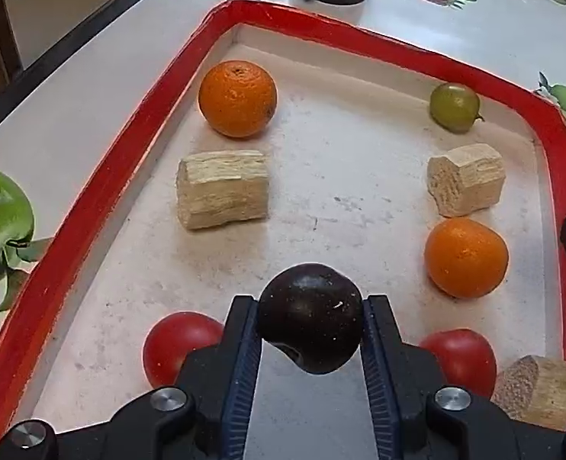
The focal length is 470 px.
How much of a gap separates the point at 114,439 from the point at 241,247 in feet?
0.404

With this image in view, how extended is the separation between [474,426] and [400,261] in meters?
0.127

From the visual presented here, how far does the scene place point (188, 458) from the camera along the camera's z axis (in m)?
0.074

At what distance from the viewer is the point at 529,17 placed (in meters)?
0.343

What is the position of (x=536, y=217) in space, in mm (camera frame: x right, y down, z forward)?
(132, -4, 221)

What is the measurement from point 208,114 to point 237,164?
0.037m

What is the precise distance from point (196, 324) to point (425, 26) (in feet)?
0.882

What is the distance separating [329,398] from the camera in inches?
6.41

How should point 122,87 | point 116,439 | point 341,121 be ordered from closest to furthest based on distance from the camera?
point 116,439
point 122,87
point 341,121

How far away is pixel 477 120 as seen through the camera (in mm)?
251

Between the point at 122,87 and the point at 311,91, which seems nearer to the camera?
the point at 122,87

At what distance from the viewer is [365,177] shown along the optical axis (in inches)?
8.55

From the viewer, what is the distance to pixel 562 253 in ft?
0.644

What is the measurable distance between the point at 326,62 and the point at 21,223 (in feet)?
0.591

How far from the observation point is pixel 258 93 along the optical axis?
0.664 ft

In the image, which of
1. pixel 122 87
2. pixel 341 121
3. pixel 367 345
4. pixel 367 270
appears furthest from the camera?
pixel 341 121

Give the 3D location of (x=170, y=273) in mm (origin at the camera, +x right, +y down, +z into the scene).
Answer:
(-44, 17, 180)

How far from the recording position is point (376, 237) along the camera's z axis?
0.201 meters

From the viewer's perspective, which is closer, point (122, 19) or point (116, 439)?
point (116, 439)

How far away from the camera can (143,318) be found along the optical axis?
169 millimetres

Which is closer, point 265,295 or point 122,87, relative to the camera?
point 265,295

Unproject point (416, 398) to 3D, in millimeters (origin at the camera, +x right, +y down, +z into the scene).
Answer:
(25, 32, 83)

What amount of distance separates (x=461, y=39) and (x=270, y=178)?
198 mm
